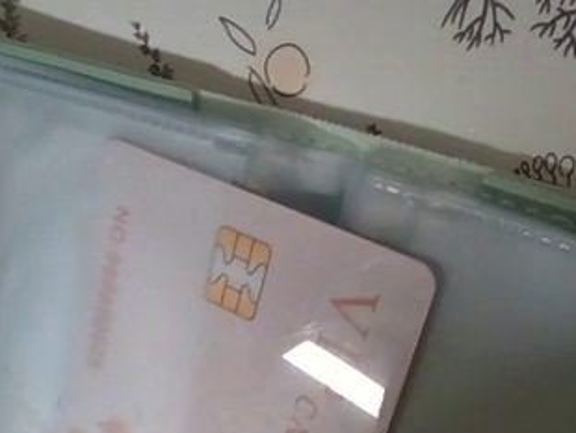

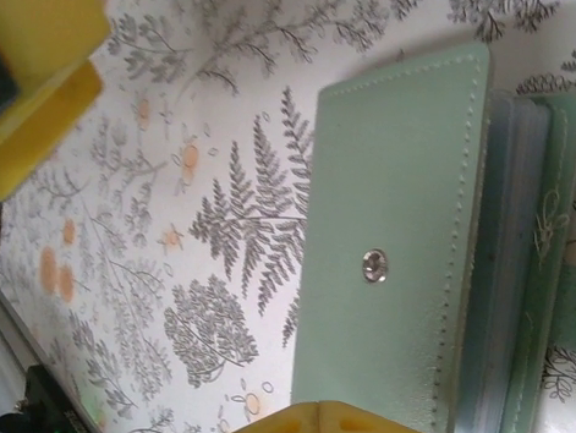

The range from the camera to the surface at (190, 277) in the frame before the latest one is 11.0 cm.
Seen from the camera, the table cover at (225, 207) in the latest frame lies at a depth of 22.1 cm.
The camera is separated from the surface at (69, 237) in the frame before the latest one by 12.3 cm.
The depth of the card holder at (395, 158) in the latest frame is 11.9 cm.
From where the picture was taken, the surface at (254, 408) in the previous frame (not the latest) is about 10.6 cm away.
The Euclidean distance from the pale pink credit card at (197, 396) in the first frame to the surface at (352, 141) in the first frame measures 4.6 cm.
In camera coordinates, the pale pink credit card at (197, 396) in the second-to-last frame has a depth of 11.2 cm.
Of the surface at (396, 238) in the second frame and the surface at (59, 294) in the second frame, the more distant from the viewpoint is the surface at (59, 294) in the second frame.
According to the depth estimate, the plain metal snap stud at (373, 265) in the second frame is 12.4 cm from the camera.
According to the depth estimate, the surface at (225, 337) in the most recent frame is 21.8 cm from the camera.
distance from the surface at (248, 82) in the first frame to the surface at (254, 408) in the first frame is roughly 4.8 cm
